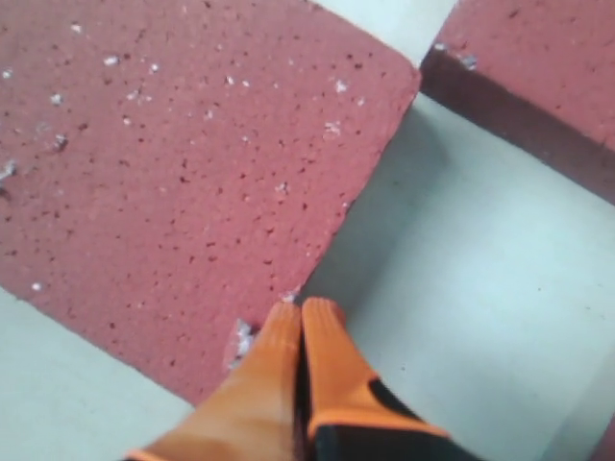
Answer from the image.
the loose brick near column 174, row 173 distance from viewpoint (inches): 5
the point at column 105, row 141 camera depth (inches): 5
camera proximity the point at column 48, row 99 vs the point at column 436, row 314: point at column 48, row 99
